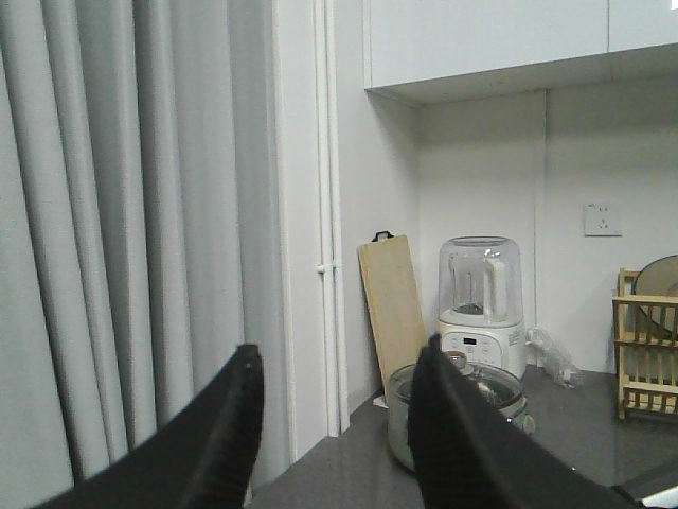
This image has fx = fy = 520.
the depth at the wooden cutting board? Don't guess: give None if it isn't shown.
~128.0 cm
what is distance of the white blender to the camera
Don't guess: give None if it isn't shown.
~128.2 cm
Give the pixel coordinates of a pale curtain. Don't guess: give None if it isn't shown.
(117, 233)
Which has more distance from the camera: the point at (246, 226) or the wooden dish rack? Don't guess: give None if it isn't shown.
The wooden dish rack
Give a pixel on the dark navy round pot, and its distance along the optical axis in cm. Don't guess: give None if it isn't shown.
None
